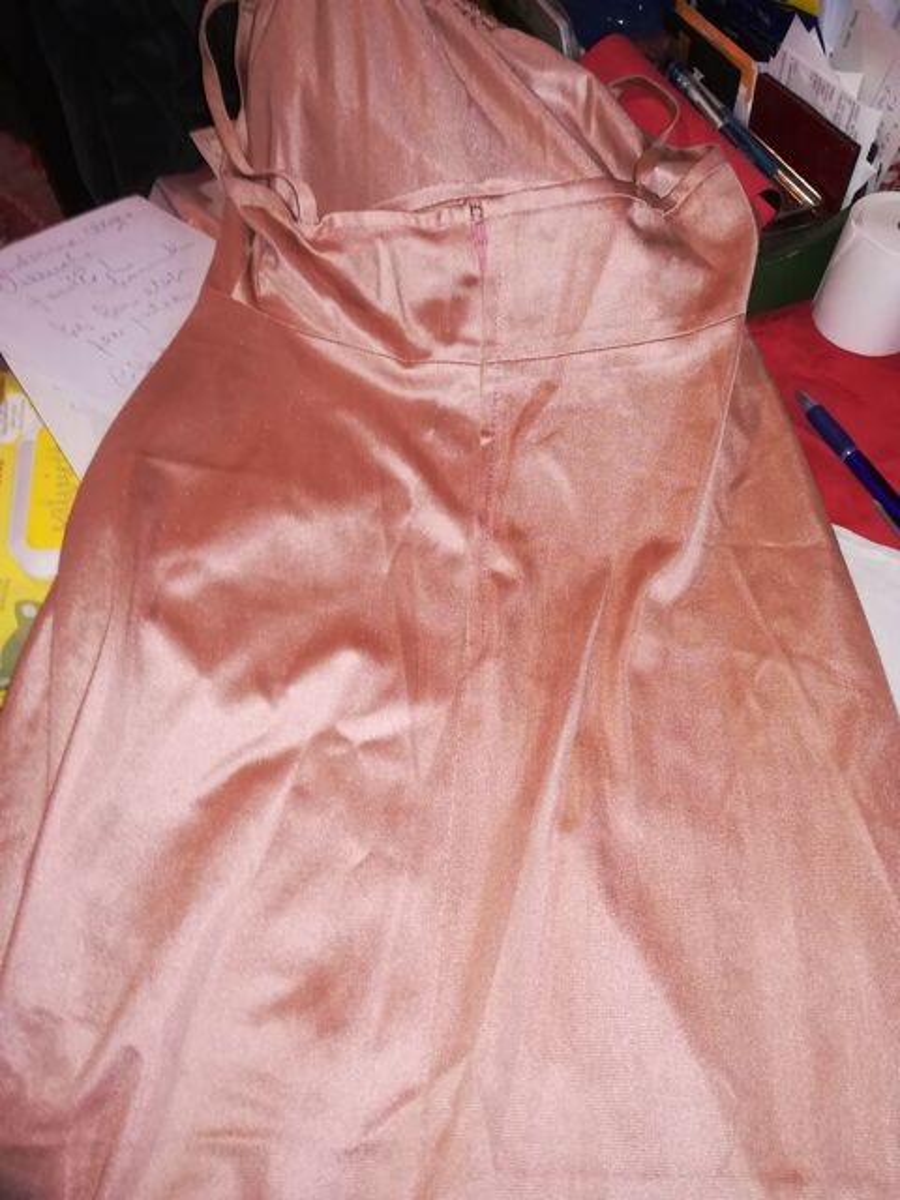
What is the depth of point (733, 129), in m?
0.572
